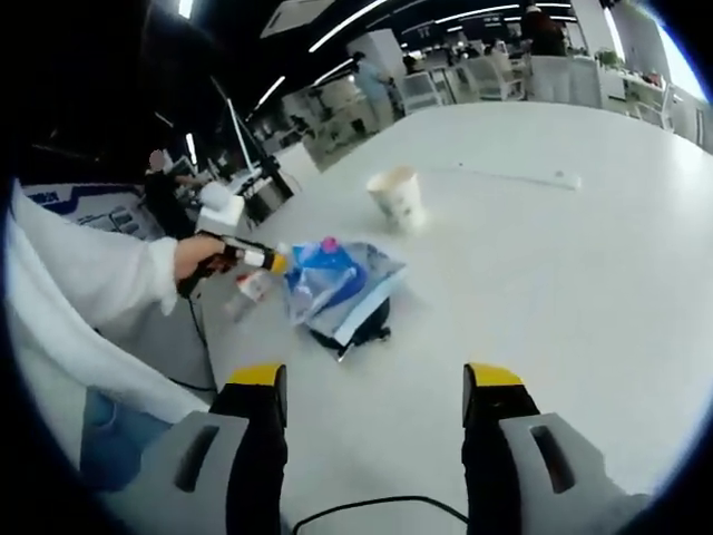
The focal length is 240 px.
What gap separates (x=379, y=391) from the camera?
0.199 m

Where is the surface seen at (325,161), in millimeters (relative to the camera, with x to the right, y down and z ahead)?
(-807, -1887, 4119)

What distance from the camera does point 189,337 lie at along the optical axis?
391 millimetres

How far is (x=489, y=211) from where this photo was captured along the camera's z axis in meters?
0.299

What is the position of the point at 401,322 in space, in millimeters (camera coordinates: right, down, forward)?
(35, 66, 245)

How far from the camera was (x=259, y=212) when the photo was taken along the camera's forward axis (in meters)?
1.878

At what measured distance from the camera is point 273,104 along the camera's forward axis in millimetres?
3915

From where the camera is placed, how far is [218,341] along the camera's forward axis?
0.366 metres

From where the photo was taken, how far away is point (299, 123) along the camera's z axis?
4.325 metres

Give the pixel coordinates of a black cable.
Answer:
(380, 501)

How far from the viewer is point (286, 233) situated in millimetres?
541

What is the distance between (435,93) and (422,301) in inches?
114.99

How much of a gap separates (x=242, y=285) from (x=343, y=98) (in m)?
5.191

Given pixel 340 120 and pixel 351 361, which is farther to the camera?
pixel 340 120

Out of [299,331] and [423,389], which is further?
[299,331]

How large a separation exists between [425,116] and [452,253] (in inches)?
31.96

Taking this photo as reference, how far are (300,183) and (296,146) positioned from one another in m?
0.356

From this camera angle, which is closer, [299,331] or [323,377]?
[323,377]
